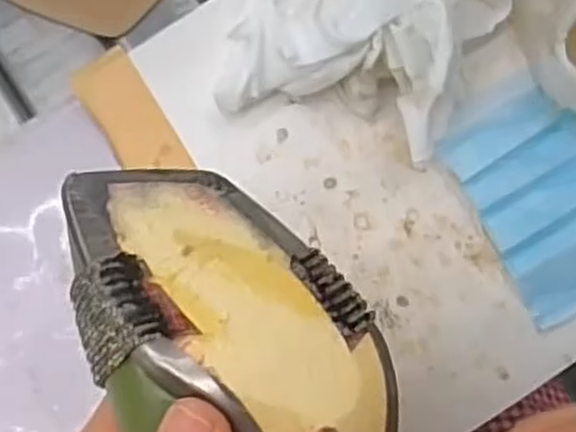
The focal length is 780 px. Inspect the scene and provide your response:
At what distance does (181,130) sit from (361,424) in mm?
215

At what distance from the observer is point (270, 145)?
15.68 inches

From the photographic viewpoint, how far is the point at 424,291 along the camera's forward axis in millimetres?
382

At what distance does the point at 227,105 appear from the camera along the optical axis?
0.39m

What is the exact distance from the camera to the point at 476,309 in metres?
0.38

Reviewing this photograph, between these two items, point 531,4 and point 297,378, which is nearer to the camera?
point 297,378

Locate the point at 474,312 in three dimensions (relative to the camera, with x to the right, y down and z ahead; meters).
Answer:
(0.090, 0.047, 0.381)

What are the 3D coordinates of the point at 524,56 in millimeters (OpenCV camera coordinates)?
(121, -82, 410)

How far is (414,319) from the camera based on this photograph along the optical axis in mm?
380

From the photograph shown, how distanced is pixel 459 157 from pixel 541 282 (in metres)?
0.07

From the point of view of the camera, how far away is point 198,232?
25.2cm

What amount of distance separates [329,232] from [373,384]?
0.16 meters

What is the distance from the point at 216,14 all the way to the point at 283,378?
0.819 ft

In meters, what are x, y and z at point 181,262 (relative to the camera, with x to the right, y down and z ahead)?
(-0.032, 0.015, 0.237)

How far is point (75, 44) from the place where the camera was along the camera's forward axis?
1.541 ft

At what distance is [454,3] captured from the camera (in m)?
0.38

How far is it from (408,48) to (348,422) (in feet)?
0.66

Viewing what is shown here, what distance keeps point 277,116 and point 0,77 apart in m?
0.18

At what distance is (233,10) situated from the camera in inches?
16.27
